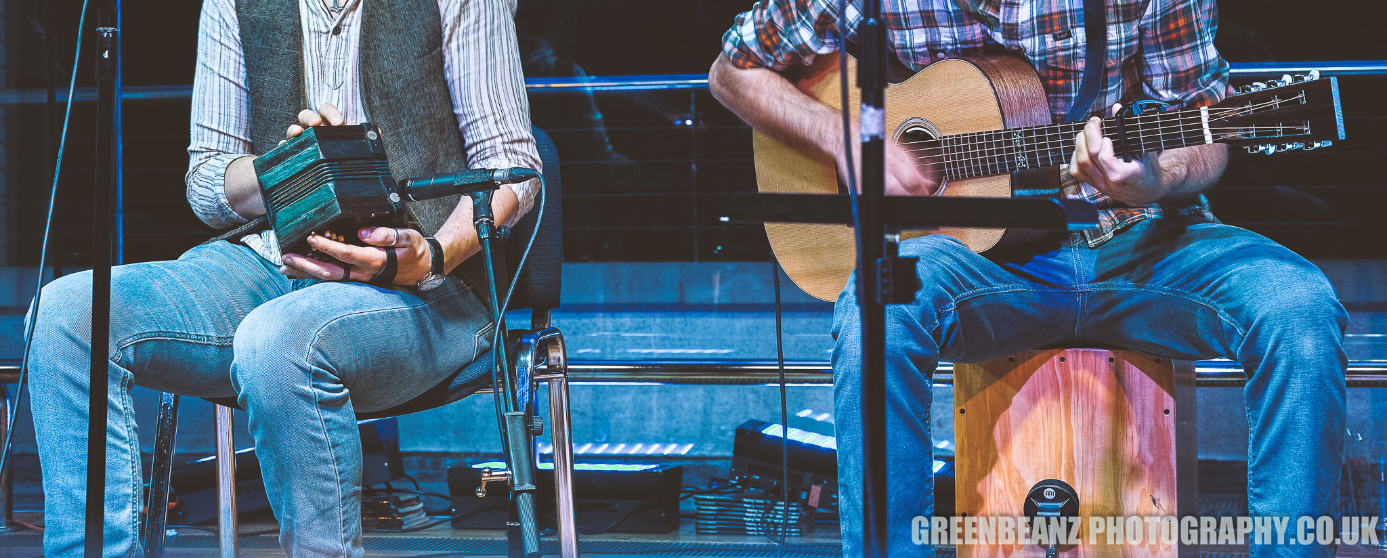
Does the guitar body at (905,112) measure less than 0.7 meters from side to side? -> Yes.
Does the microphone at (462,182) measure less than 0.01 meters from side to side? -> No.
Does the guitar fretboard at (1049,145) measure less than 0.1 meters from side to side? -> Yes.
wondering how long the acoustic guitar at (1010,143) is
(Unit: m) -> Roughly 0.95 meters.
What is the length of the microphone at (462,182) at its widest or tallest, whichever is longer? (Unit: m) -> Roughly 0.19 meters.
